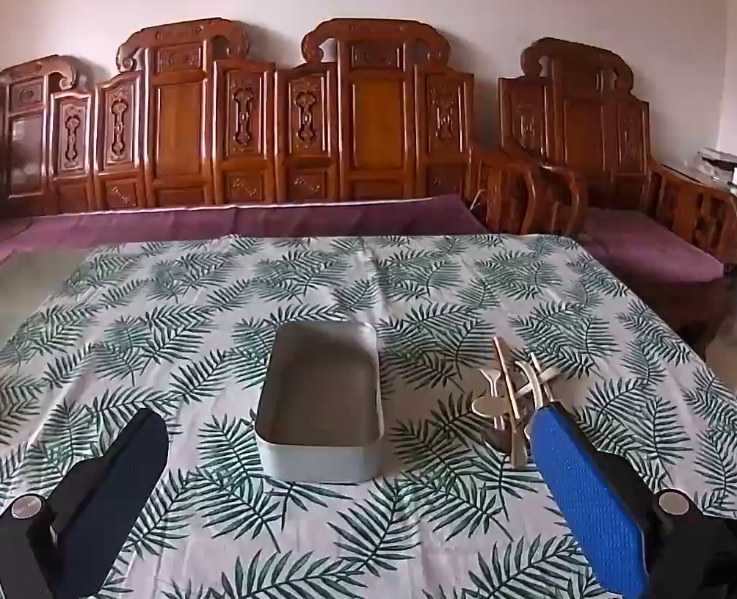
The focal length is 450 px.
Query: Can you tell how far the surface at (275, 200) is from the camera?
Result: About 1.52 m from the camera.
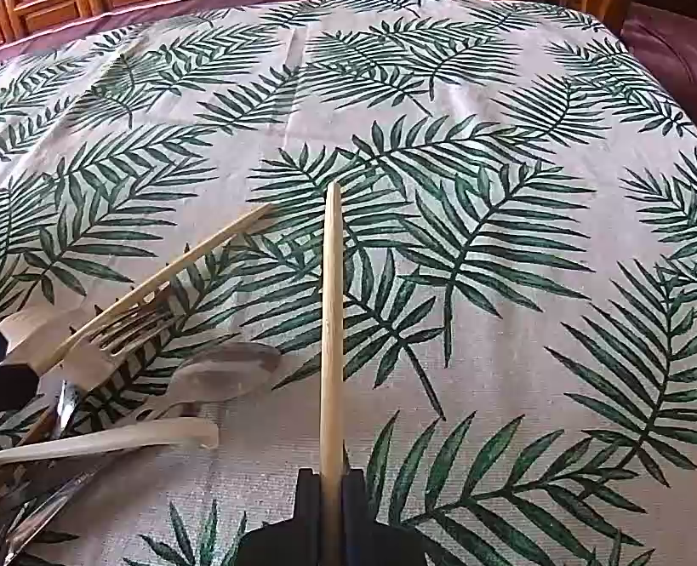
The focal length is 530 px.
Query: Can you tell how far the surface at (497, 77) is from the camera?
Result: About 0.36 m from the camera.
